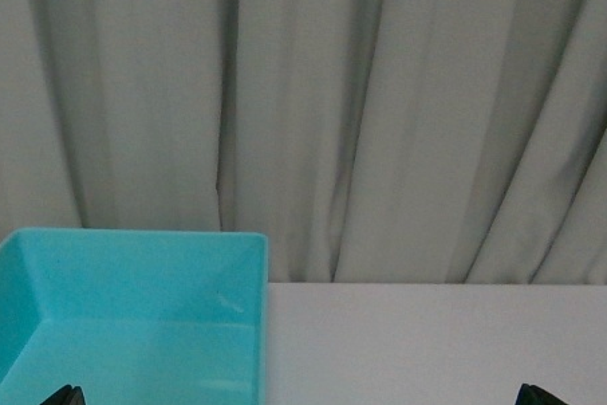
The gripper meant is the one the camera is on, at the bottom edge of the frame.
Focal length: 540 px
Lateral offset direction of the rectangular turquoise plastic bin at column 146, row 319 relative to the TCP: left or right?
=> left
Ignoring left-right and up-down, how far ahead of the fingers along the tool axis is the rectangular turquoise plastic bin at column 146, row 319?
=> 0.357 m
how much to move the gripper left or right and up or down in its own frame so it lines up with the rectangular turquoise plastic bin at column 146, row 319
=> left 0.103 m; down 0.230 m
